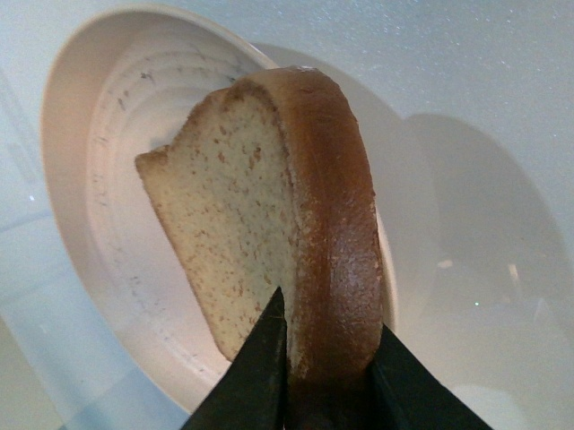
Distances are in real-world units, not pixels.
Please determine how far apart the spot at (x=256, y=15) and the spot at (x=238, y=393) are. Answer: ~5.5 inches.
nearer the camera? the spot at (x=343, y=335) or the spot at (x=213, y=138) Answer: The spot at (x=343, y=335).
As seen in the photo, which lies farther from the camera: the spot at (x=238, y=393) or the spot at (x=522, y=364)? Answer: The spot at (x=522, y=364).
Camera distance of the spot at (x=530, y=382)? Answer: ~5.2 inches.
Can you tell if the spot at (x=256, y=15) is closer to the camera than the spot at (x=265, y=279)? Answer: No.
